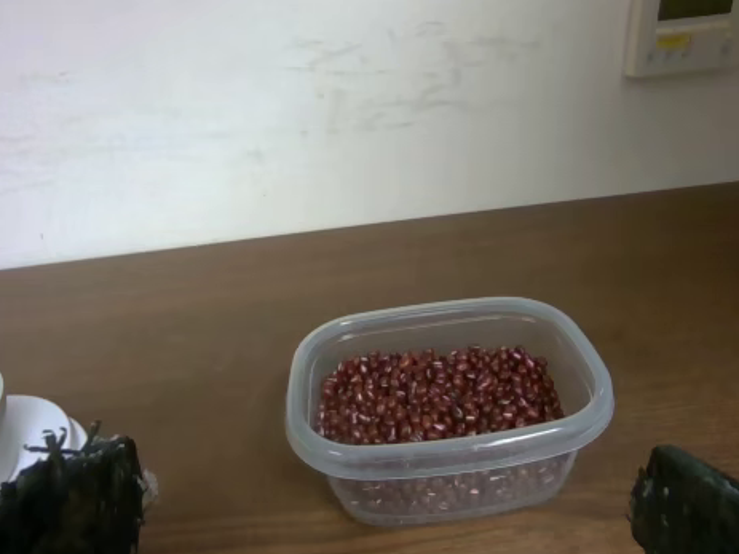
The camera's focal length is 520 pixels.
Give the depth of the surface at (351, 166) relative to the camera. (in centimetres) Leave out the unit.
60.0

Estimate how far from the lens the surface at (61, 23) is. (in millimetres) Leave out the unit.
516

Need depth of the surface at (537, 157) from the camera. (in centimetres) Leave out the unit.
60.8

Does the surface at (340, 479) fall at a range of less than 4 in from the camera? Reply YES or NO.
NO

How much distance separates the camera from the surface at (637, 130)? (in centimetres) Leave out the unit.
60.0

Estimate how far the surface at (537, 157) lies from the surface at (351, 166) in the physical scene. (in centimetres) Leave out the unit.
22.1

